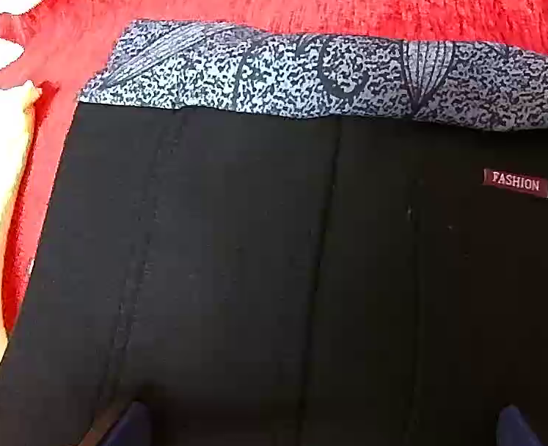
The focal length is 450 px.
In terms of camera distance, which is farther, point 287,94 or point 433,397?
point 287,94

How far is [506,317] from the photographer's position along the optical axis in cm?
10.4

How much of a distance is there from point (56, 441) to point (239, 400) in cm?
5.5

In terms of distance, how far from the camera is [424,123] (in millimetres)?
132

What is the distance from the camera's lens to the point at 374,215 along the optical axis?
4.79 inches

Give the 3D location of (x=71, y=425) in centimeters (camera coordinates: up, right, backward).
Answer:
(-5.3, -5.7, -10.7)

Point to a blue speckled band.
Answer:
(465, 83)

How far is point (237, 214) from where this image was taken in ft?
0.42

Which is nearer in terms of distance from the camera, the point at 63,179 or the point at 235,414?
the point at 235,414

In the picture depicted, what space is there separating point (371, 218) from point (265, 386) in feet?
0.17

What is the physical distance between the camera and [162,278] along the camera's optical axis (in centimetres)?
12.2

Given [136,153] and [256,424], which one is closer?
[256,424]

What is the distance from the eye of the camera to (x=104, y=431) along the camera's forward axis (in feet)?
0.29

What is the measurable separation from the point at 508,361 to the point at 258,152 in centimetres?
9.2

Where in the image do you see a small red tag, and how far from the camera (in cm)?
(516, 182), 12.0 cm

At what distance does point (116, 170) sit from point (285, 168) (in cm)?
5.5

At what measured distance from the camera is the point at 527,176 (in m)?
0.12

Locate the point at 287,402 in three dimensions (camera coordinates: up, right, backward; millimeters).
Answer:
(-43, 3, -104)

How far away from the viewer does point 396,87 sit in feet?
0.42

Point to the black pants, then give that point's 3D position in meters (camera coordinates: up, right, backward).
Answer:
[465,361], at (-0.034, 0.047, -0.101)
